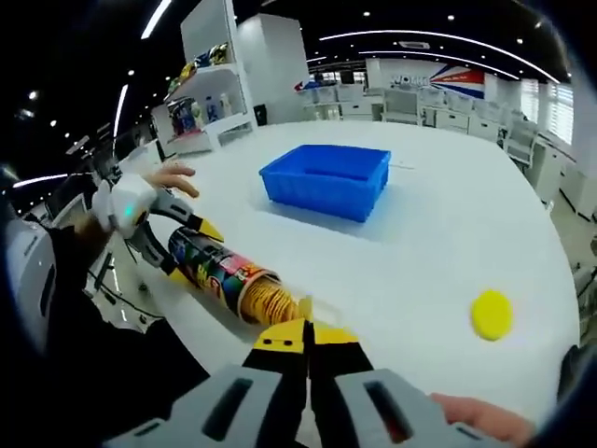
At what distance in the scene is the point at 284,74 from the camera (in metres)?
2.412

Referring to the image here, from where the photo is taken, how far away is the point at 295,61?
250.1 centimetres

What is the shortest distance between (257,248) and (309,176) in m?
0.147

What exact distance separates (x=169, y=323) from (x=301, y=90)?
9.839 feet

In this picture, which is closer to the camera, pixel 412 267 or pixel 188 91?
pixel 412 267

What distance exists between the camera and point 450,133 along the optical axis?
0.716 metres

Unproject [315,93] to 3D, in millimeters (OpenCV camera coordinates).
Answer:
(100, -1828, 2316)

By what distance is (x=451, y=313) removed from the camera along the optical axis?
17.3 centimetres

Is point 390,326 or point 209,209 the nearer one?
point 390,326

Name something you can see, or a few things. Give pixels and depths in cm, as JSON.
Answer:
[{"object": "white desk", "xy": [448, 233], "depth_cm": 26.8}]

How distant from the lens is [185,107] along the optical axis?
3.192ft

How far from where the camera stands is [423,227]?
0.292 meters

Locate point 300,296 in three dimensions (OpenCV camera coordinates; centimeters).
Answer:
(-1.0, 9.1, 23.9)

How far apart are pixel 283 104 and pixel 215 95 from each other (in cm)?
176.5

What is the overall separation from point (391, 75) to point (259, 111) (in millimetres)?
6809

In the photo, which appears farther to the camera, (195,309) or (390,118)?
(390,118)

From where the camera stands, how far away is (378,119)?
2.123m

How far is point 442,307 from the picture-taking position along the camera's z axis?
18.3cm
